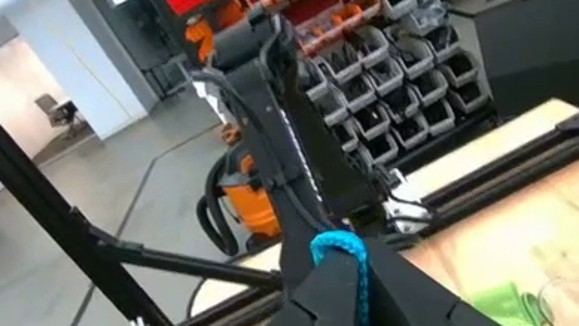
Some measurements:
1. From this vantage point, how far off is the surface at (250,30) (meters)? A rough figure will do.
Roughly 0.48 meters from the viewpoint.
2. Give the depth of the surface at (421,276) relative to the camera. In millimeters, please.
I'd say 83 millimeters.
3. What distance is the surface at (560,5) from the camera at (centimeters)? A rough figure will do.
Close to 183 centimeters.
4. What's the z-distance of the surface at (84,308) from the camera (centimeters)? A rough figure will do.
Maybe 296 centimeters.
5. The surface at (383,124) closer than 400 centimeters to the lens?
yep
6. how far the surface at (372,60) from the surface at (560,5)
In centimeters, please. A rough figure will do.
About 79 centimeters, straight-line.
